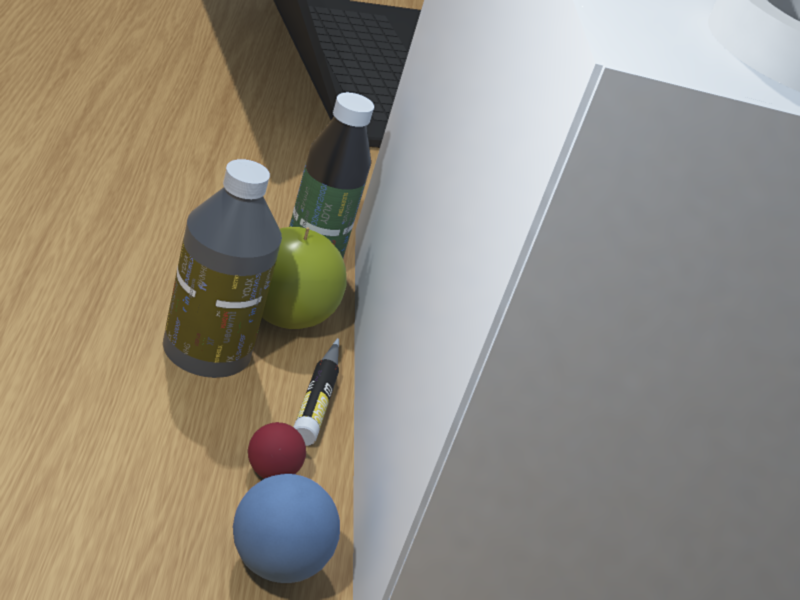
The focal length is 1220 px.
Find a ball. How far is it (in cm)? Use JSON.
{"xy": [276, 450], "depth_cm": 81.3}
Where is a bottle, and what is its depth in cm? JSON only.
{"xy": [223, 276], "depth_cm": 85.0}
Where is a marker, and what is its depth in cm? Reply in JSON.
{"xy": [318, 395], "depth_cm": 89.3}
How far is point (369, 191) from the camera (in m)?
1.079
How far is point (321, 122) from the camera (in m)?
1.267
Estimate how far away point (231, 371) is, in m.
0.910
